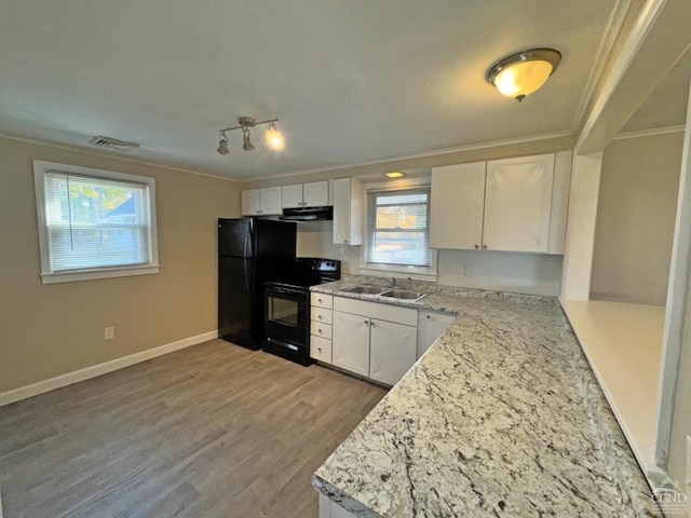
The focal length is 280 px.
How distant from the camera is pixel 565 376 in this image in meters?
1.21

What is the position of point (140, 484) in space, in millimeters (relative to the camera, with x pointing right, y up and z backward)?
(-1234, -1358, -1704)

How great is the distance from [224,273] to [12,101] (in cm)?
245

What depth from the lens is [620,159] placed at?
2158mm

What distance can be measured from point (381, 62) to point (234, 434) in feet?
8.52

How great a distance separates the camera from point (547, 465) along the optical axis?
744 millimetres

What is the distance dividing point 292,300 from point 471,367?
93.3 inches

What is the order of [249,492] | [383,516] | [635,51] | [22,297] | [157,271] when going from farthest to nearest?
[157,271] > [22,297] > [249,492] > [635,51] > [383,516]

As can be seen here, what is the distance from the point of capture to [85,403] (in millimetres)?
2484

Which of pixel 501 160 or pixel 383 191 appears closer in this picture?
pixel 501 160

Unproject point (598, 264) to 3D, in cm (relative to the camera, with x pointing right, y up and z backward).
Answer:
(202, -5, -226)

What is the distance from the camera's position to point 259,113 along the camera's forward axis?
189cm

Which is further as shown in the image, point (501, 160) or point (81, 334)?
point (81, 334)

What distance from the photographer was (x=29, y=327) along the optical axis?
2580 millimetres

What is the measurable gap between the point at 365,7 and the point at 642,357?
1.83 m

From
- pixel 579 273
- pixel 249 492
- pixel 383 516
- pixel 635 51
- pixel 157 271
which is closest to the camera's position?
pixel 383 516

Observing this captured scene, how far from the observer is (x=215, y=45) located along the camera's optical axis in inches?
48.4

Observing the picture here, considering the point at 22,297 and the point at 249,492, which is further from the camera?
the point at 22,297

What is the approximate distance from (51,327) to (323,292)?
103 inches

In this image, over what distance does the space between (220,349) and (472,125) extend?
371cm

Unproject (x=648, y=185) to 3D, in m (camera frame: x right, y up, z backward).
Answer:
(2.24, 0.55, -2.09)

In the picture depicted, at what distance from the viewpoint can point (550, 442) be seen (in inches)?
32.5

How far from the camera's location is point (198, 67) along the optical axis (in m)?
1.39
